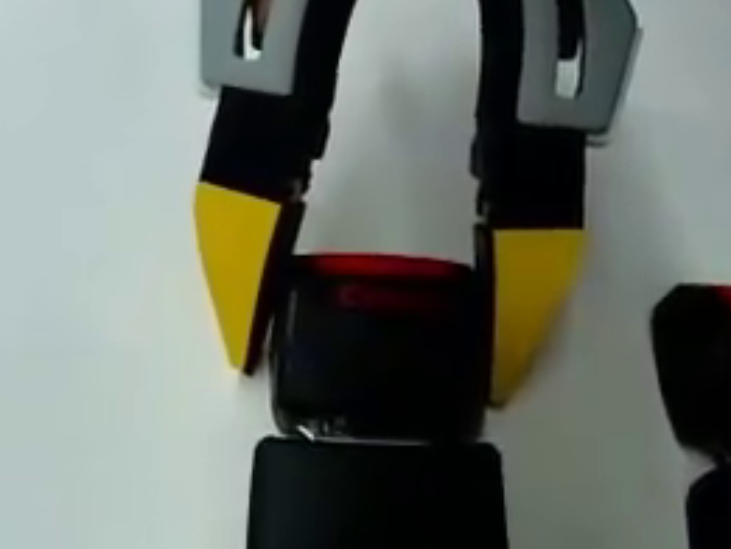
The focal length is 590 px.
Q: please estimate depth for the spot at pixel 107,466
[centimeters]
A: Approx. 13.4 centimeters.
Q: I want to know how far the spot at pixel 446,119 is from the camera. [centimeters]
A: Approx. 22.2 centimeters.
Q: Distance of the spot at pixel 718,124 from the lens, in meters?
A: Approx. 0.241 meters.
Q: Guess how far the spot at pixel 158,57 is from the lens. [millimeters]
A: Approx. 248 millimeters.
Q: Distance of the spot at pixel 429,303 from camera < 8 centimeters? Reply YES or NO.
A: NO.
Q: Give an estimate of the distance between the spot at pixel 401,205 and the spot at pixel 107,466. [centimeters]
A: Approx. 11.8 centimeters.
